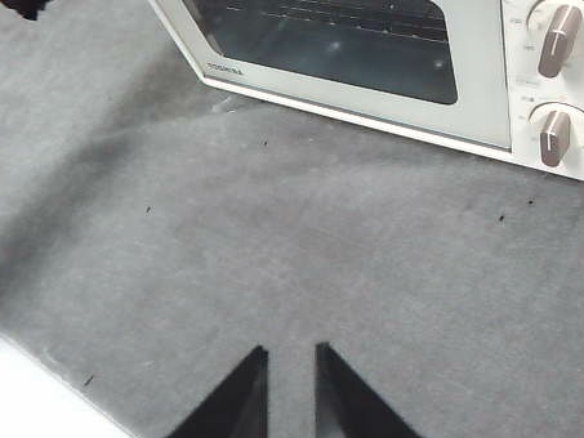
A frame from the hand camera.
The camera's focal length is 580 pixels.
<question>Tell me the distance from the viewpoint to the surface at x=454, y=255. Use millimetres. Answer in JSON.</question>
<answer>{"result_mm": 406}</answer>
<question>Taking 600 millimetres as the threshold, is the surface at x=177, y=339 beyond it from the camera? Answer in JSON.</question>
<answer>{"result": false}</answer>
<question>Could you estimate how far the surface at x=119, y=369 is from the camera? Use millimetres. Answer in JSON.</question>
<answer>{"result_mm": 450}</answer>
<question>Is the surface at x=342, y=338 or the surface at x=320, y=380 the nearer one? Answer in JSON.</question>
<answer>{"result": "surface at x=320, y=380"}</answer>
